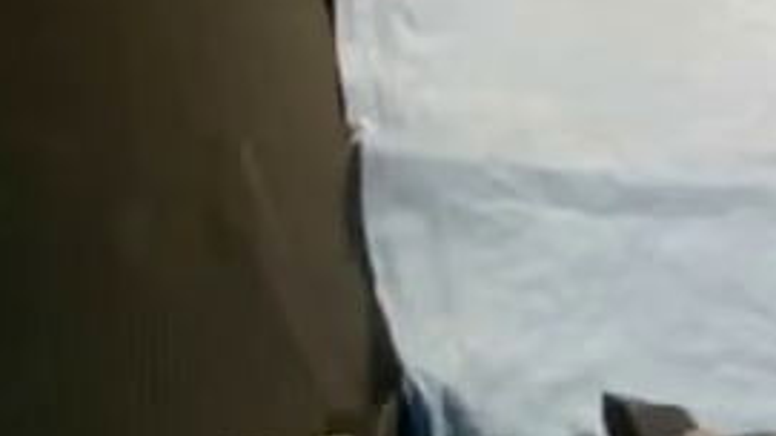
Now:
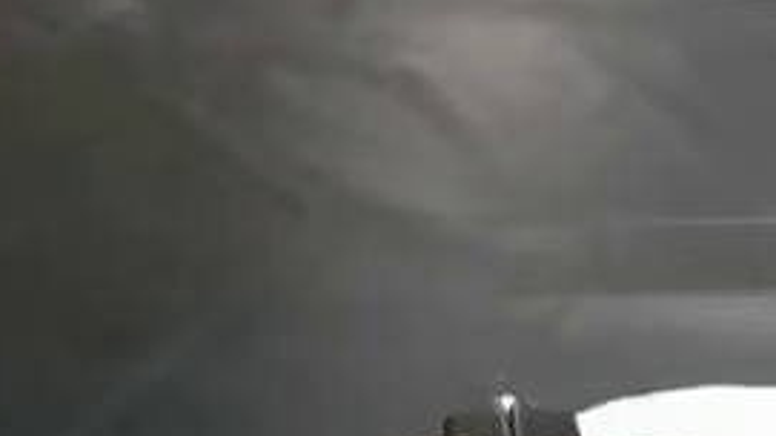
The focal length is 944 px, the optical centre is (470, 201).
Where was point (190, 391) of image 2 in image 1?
out of view
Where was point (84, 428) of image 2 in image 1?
out of view
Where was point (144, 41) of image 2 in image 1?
out of view
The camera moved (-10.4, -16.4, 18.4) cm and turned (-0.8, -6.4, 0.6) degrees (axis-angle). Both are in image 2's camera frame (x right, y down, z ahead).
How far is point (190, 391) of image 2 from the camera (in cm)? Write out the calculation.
Match in image 1: out of view, so can't triangulate
Depth by eye ≈ 22.4 cm
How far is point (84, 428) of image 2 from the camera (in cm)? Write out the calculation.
Match in image 1: out of view, so can't triangulate
Depth by eye ≈ 21.3 cm
